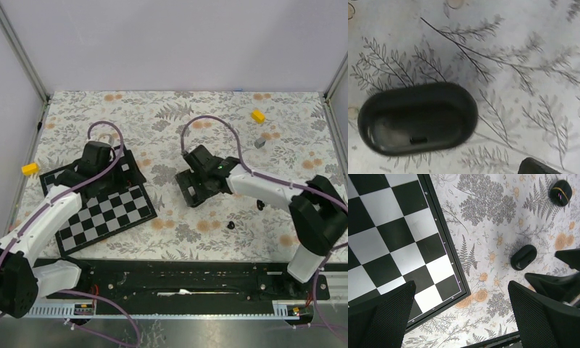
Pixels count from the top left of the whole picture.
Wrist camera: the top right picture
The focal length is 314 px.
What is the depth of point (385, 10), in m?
0.17
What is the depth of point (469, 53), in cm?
17.5
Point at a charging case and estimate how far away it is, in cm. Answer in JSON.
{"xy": [418, 117], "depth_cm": 16.5}
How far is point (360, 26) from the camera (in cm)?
17.0
